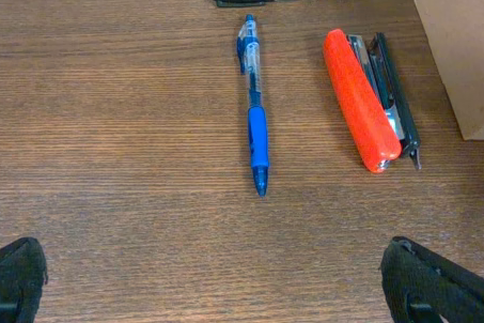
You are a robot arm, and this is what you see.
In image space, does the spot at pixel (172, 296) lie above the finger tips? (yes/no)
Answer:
No.
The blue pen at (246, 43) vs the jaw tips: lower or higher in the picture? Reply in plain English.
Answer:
In the picture, the blue pen at (246, 43) appears higher than the jaw tips.
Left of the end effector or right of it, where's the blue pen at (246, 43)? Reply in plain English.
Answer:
With the gripper as reference, the blue pen at (246, 43) sits to the right.
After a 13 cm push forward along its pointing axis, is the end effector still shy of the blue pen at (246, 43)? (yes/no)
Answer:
yes
